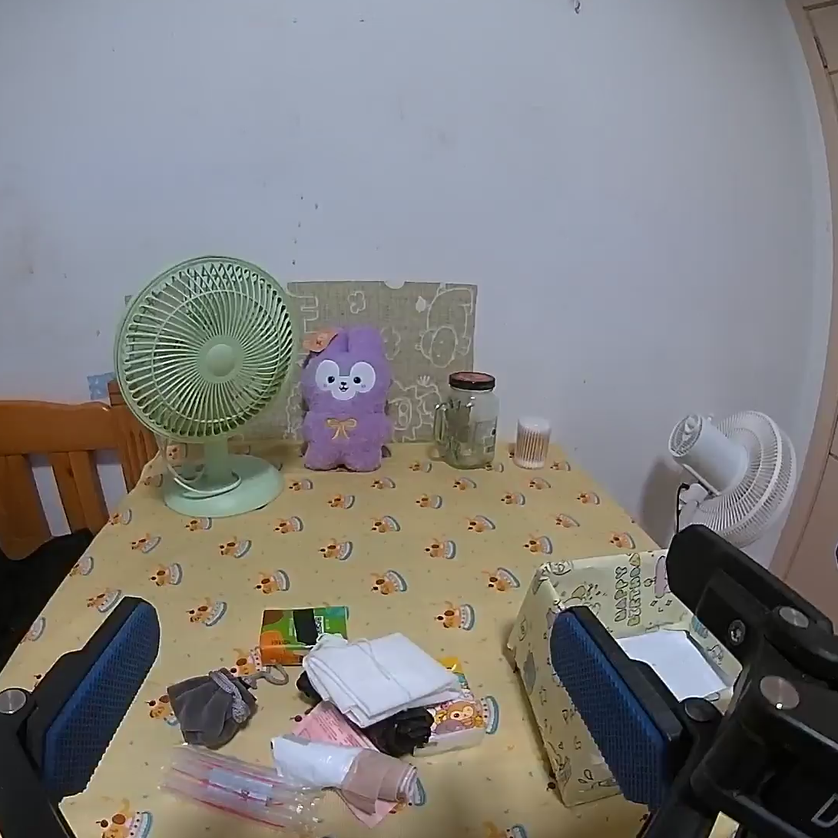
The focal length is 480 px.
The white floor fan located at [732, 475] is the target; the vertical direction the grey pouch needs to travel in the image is up.
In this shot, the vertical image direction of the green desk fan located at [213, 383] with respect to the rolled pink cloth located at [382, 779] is up.
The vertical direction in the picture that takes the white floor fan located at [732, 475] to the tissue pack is down.
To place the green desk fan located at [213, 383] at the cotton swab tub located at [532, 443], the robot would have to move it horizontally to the right in the image.
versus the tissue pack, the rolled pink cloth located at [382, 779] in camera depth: closer
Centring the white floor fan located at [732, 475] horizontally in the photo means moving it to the left.
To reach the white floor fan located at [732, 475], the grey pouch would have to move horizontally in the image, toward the right.
